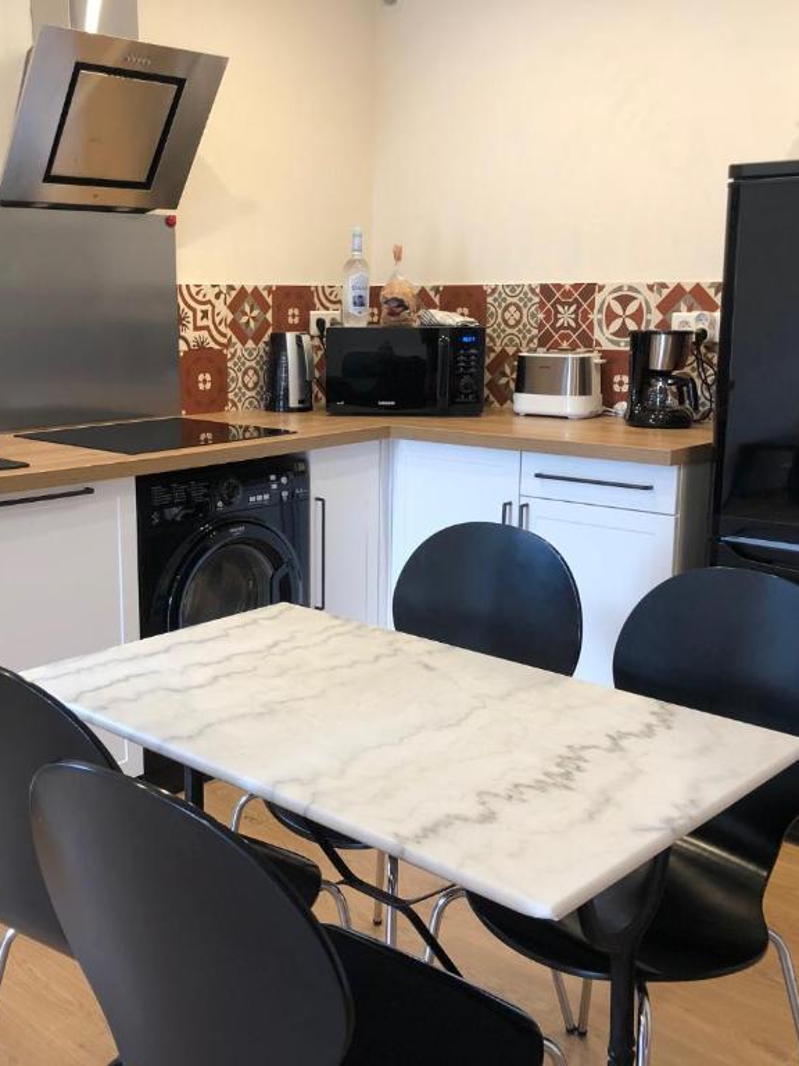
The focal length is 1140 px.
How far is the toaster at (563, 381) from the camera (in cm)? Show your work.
Opposite edges: (514, 386), (601, 386)
Actual span ~ 25.4 cm
Span in the image = 601 - 514 = 87 px
Distance from the camera = focal length * actual span / span in the image = 1140 * 25.4 / 87 = 332.8 cm
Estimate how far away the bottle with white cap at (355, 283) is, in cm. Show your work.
Opposite edges: (356, 227), (354, 325)
Actual span ~ 31.7 cm
Span in the image = sqrt((356 - 354)**2 + (325 - 227)**2) = 98 px
Distance from the camera = focal length * actual span / span in the image = 1140 * 31.7 / 98 = 368.8 cm
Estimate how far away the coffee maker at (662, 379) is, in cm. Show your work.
Opposite edges: (662, 330), (662, 428)
Actual span ~ 26.0 cm
Span in the image = 428 - 330 = 98 px
Distance from the camera = focal length * actual span / span in the image = 1140 * 26.0 / 98 = 302.4 cm
